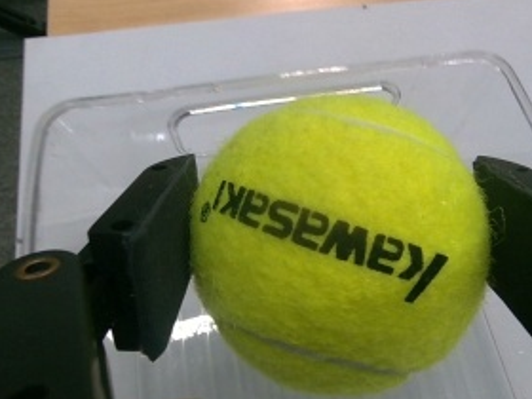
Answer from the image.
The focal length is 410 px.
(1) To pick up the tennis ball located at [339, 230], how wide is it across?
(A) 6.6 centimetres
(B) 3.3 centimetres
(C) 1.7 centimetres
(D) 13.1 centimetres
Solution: (A) 6.6 centimetres
